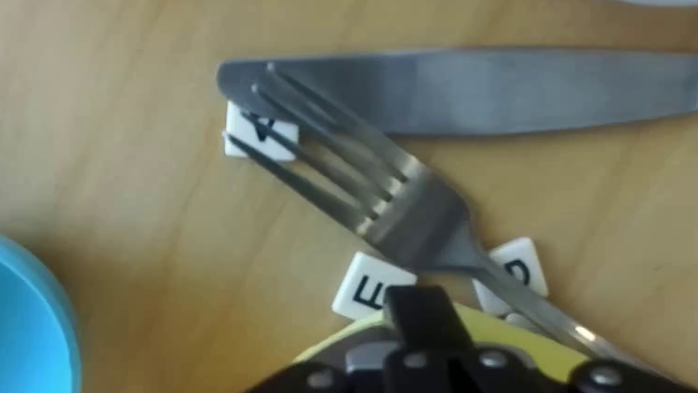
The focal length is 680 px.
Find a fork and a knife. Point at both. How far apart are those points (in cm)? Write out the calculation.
Fork: at (406, 211), depth ~ 18.3 cm
Knife: at (489, 90), depth ~ 17.7 cm
Difference in the image plane ~ 3.7 cm
Depth difference = 18.3 - 17.7 = 0.6 cm
Straight-line distance = sqrt(difference in the image plane**2 + depth difference**2) = sqrt(3.7**2 + 0.6**2) = 3.7 cm
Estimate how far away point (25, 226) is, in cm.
18.2
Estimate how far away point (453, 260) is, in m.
0.19
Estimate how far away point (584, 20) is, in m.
0.18
